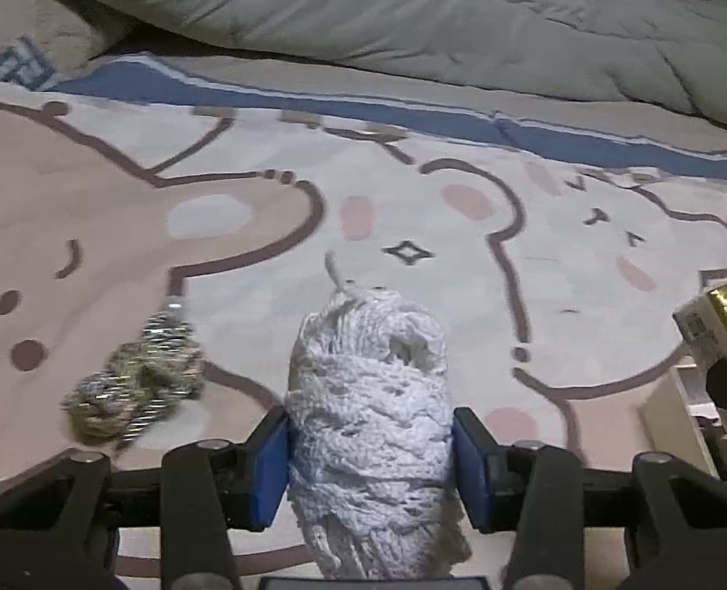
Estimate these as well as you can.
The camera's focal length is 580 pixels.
Is the blanket located at (235, 217) nearer the camera than the surface at (279, 461) is?
Nope
How far do you reckon the surface at (63, 454) is from the blanket located at (235, 217)? Give it in inches. Reply in plain English.
Looks like 8.8 inches.
Let me know the depth of the surface at (325, 178). Give it in inches. Reply in plain English.
That's 18.7 inches.
Looking at this photo, what's the depth of the surface at (521, 22)? Give it in inches. Reply in plain English.
Close to 27.4 inches.
